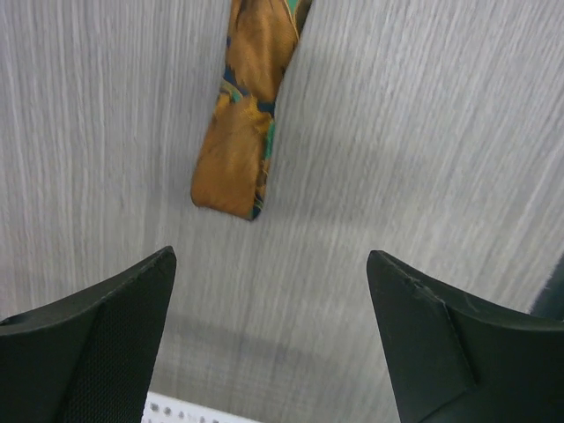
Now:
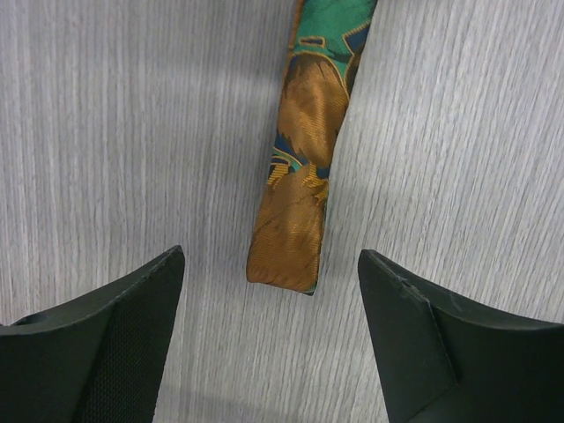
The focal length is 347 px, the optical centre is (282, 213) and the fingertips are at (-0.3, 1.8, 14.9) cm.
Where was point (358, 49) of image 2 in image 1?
out of view
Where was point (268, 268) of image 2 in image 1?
[209, 192]
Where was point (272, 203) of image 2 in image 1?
[215, 131]
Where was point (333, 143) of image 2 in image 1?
[279, 79]
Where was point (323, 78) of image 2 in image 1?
[272, 12]
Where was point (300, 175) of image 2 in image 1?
[240, 106]
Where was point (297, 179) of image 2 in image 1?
[237, 109]
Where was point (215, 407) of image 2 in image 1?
[172, 322]
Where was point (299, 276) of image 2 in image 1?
[237, 202]
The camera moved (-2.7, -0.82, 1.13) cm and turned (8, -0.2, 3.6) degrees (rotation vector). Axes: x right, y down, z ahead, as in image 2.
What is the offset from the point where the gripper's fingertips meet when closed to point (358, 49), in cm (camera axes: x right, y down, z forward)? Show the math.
Match in image 1: out of view, so can't triangulate
Depth by eye ≈ 14.2 cm
Right of the camera = (x - centre x) × depth / focal length = (358 - 282) × 14.2 / 347 = 3.1 cm
Down from the camera = (y - centre y) × depth / focal length = (49 - 213) × 14.2 / 347 = -6.7 cm
Offset = (right, down, depth) - fingertips = (3.1, -6.7, 14.2) - (-0.3, 1.8, 14.9) = (3.4, -8.5, -0.7) cm
If I closed now, would that point be between the fingertips? no
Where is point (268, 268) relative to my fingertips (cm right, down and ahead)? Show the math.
Match in image 1: (209, 192)
Lens distortion: small
Corrected for the turn = (209, 192) rotated by (-8, 0.2, -3.6) degrees = (210, 245)
Shift in x = 210 - 268 = -58 px
Pixels from centre = 210 - 282 = -72 px
Depth = (focal length × move right - pixels from centre × move ahead) / shift = (347 × (-2.7) - (-72) × 1.13) / (-58) = (-936.9 - (-81.36)) / (-58) = -855.54 / (-58) = 14.8 cm
Right of the camera = (x - centre x) × depth / focal length = (268 - 282) × 14.8 / 347 = -0.6 cm
Down from the camera = (y - centre y) × depth / focal length = (268 - 213) × 14.8 / 347 = 2.3 cm
Offset = (right, down, depth) - fingertips = (-0.6, 2.3, 14.8) - (-0.3, 1.8, 14.9) = (-0.3, 0.5, -0.1) cm
If I closed now, would that point be between the fingertips? yes
